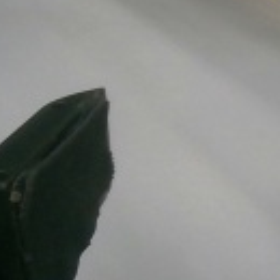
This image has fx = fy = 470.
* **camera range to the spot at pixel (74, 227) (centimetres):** 8.4
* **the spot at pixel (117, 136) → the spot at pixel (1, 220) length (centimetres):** 16.2
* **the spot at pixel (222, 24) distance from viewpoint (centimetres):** 31.1
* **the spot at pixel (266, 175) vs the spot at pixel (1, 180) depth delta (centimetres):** 13.9
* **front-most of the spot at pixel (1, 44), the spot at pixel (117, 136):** spot at pixel (117, 136)
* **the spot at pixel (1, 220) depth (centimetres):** 7.1
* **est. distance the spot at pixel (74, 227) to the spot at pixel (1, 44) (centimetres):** 22.8
